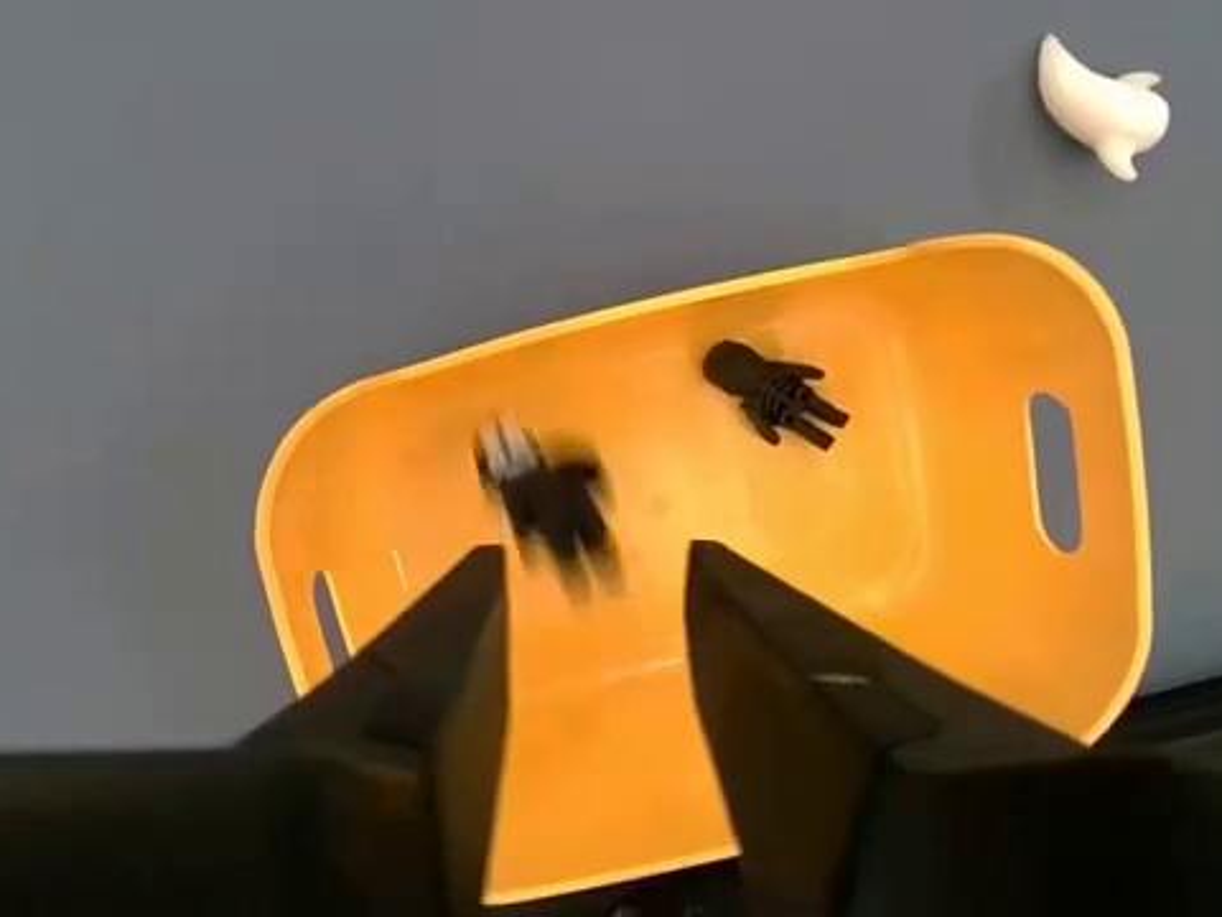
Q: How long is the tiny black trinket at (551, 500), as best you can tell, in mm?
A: 46
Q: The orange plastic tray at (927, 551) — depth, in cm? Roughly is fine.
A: 20
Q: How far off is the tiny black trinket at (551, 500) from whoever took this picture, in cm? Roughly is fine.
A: 19
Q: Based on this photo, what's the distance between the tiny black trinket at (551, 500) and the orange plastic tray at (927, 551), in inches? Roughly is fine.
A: 4
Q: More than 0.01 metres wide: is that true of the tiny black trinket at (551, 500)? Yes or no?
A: Yes.
